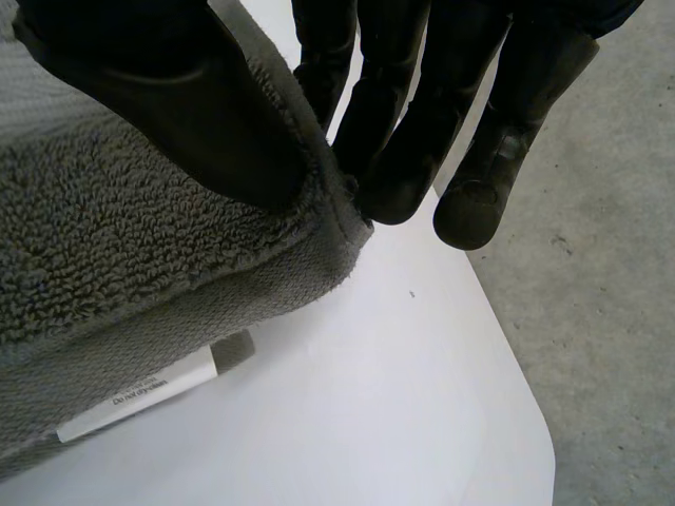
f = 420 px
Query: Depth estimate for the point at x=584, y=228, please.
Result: I'd say 0.468m.
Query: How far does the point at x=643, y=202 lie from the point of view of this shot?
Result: Close to 0.436m.
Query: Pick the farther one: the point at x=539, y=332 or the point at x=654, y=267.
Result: The point at x=539, y=332, by depth.
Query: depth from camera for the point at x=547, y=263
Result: I'd say 0.493m.
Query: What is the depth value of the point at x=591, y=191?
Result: Depth: 0.458m.
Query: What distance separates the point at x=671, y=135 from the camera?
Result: About 0.415m from the camera.
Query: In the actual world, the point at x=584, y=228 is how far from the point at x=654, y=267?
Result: They're about 0.078m apart.
